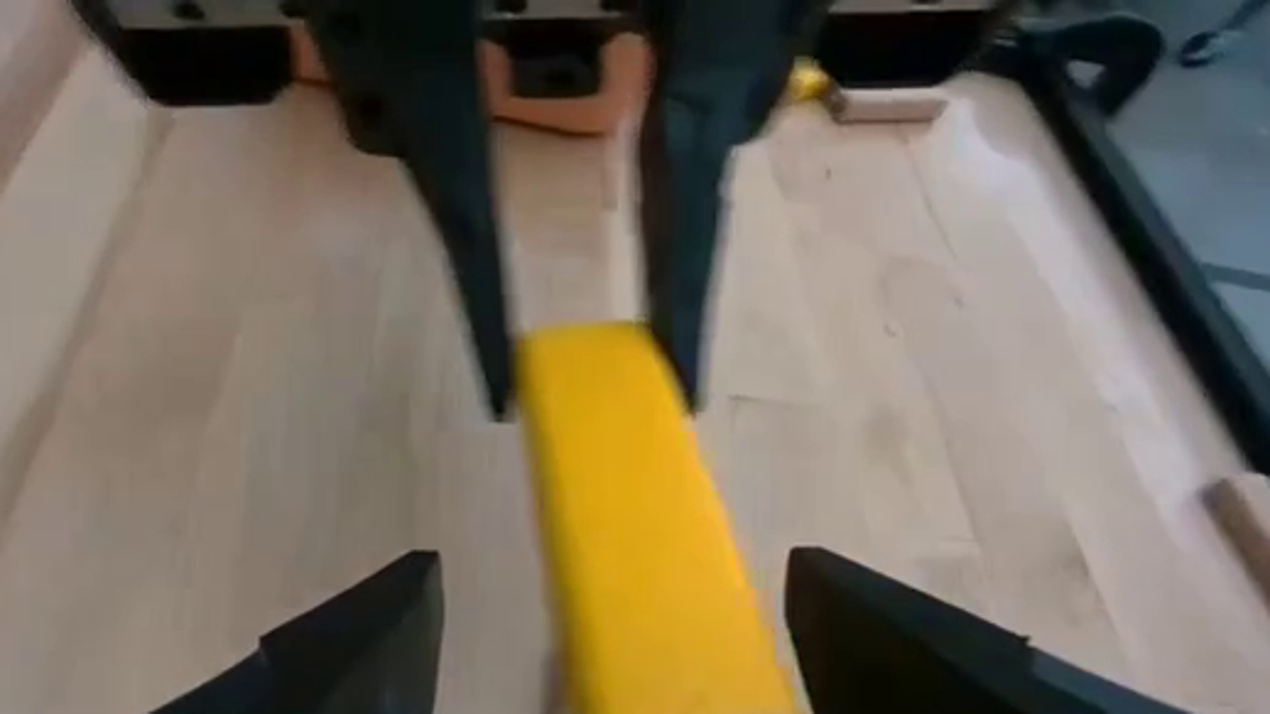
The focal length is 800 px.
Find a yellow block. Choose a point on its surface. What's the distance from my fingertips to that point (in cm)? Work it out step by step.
Where the fingertips would meet: pixel (621, 583), depth ≈ 10.9 cm
Yellow block: pixel (682, 695), depth ≈ 8.8 cm
Ahead = object depth − fingertip depth = 8.8 − 10.9 = -2.1 cm
Right of the fingertips ≈ 0.5 cm
Down from the fingertips ≈ 0.9 cm
Distance = √(ahead² + right² + down²) = √((-2.1)² + 0.5² + 0.9²) = 2.3 cm
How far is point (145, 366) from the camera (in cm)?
26.2
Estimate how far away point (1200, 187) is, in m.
2.307
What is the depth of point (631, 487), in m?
0.108
